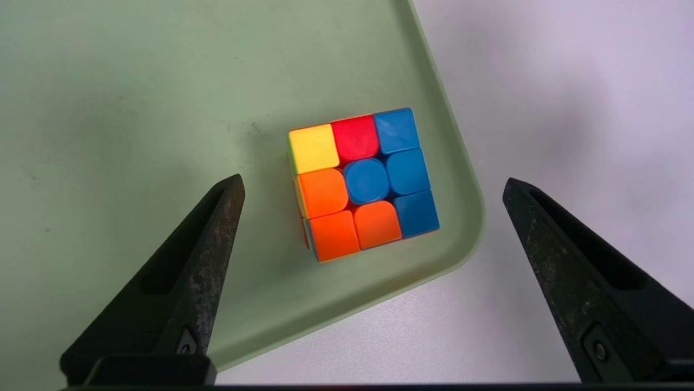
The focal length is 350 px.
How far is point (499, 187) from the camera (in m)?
0.223
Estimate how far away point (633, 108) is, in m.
0.245
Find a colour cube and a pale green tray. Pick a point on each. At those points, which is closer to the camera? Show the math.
Colour cube: at (365, 199), depth: about 14.7 cm
Pale green tray: at (160, 90), depth: about 18.6 cm
Compare the depths: 14.7 < 18.6
Answer: colour cube
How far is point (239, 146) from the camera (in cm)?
19.2
